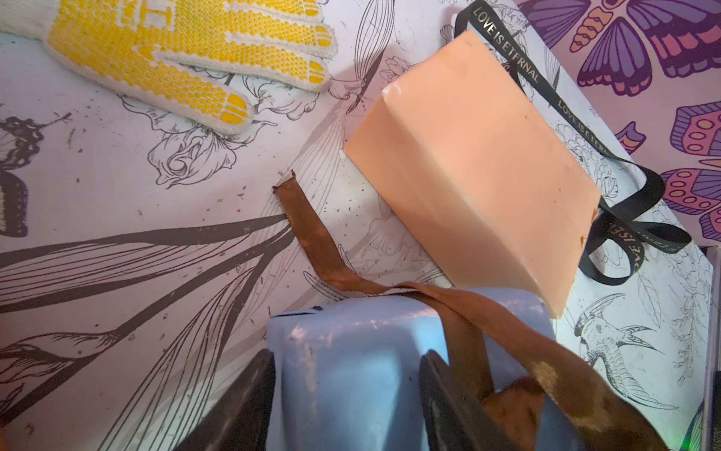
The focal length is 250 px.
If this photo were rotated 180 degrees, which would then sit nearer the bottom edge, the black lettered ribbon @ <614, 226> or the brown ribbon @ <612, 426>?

the black lettered ribbon

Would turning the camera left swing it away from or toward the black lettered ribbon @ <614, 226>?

away from

